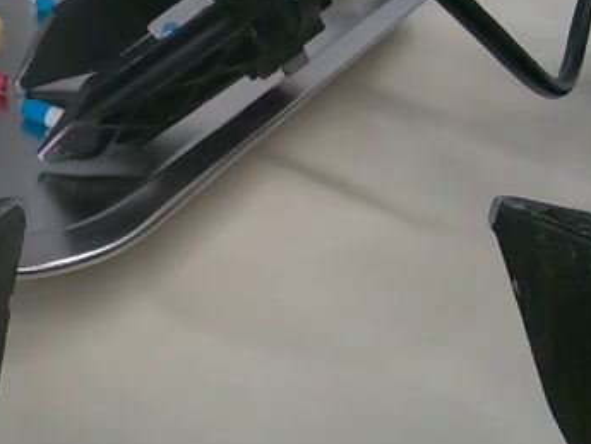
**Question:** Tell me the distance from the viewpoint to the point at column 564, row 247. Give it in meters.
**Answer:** 0.089 m

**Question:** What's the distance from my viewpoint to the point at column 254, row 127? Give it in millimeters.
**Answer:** 205 mm

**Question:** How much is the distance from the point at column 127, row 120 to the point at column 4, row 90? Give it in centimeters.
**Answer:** 7.3 cm

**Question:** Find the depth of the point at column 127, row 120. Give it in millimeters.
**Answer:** 190 mm

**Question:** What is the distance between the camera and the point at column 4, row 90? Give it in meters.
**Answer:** 0.231 m

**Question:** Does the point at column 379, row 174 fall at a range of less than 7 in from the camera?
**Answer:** nope

